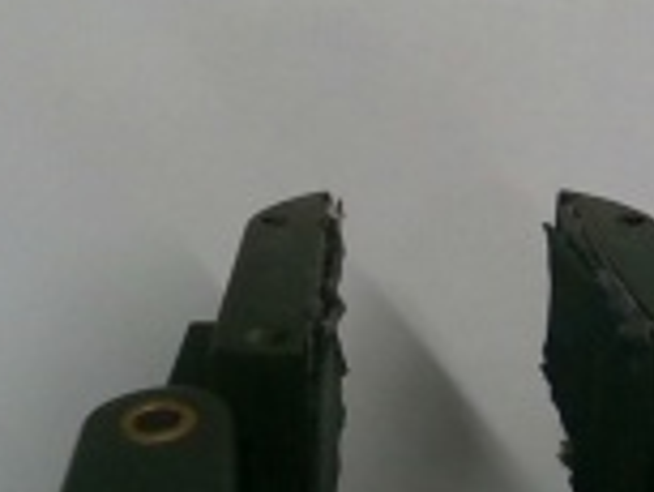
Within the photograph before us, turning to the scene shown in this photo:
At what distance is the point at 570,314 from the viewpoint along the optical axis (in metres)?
0.088

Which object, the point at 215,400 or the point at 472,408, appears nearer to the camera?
the point at 215,400

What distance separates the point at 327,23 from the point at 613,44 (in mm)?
51

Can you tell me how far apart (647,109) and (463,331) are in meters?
0.056

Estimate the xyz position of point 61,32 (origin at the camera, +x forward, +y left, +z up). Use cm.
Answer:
(14.2, 4.0, 3.3)

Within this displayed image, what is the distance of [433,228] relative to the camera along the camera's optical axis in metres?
0.137

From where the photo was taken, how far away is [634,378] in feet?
0.243

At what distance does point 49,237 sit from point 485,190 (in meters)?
0.064

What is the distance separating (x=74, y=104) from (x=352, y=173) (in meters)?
0.042

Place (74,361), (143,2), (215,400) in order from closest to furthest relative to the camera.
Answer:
1. (215,400)
2. (74,361)
3. (143,2)

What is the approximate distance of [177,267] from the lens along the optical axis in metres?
0.127

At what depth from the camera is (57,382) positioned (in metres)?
0.118

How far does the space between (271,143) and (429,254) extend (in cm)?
2.9

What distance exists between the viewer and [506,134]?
147 millimetres

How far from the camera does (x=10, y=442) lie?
0.113m

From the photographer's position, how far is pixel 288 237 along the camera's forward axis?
92 mm

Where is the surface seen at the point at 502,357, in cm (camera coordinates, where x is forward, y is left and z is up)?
(12.9, -2.5, -1.5)

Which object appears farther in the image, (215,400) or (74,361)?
(74,361)

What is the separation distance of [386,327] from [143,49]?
2.26 inches

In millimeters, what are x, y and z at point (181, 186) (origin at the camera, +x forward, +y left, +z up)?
(133, 21, 9)

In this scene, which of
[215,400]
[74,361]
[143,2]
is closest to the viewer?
[215,400]

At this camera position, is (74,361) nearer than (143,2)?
Yes

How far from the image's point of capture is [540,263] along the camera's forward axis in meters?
0.137
